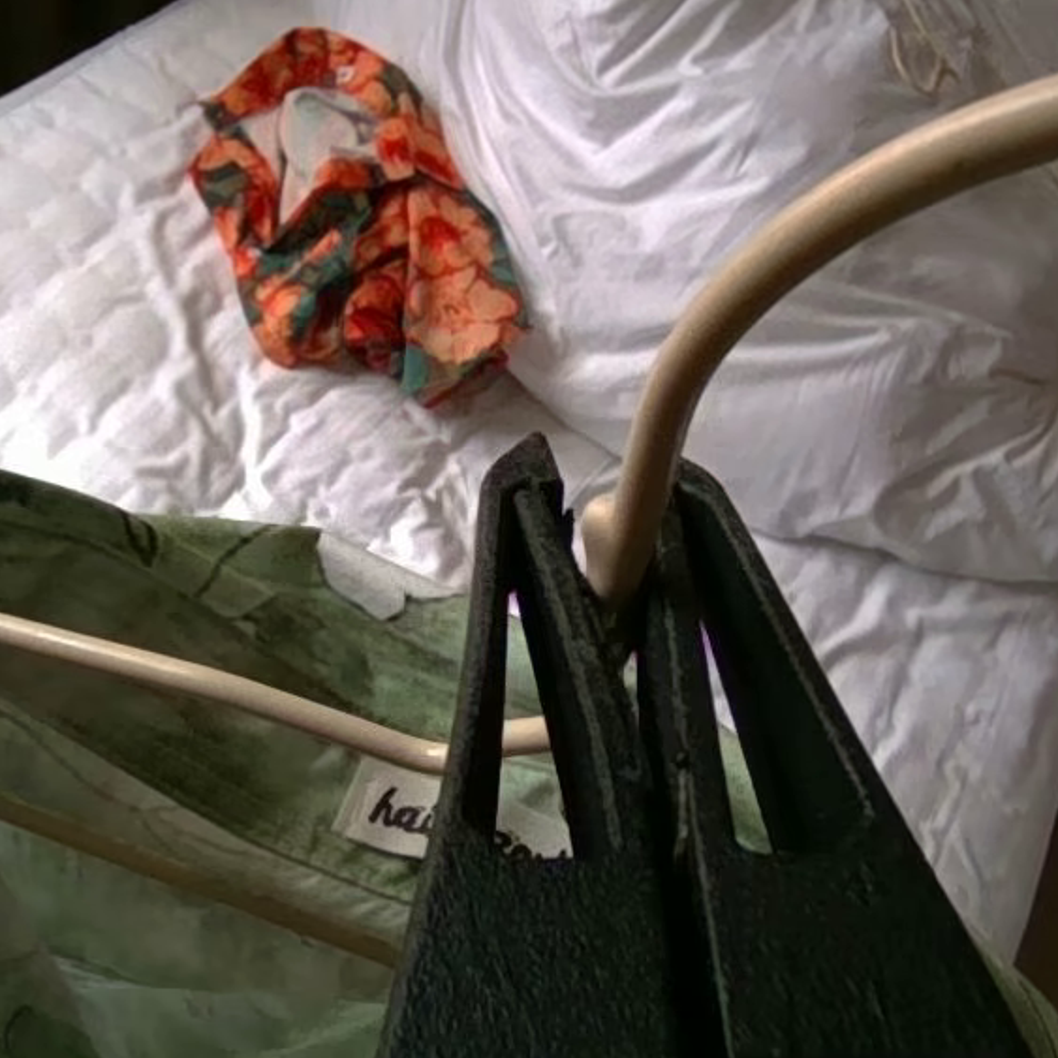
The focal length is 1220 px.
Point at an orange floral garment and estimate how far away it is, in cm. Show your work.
Position in the image: (356, 228)
Endpoints: (239, 291), (453, 167)
Size in pixels = √((453 − 239)² + (291 − 167)²) = 247 px
Real size ≈ 22.8 cm
Depth = focal length × real size ÷ size in pixels = 1220 × 22.8 ÷ 247 = 112.6 cm
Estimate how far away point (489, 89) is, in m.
1.12
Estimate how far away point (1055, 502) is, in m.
1.09
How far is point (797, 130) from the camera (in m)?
0.98
